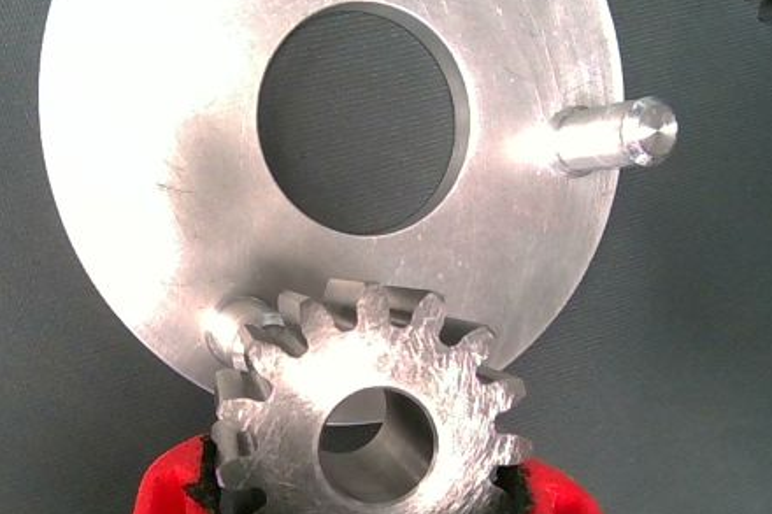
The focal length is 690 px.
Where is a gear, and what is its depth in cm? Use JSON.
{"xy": [367, 511], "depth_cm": 8.7}
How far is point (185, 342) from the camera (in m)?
0.14
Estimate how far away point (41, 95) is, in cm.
12.9
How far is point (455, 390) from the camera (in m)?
0.09
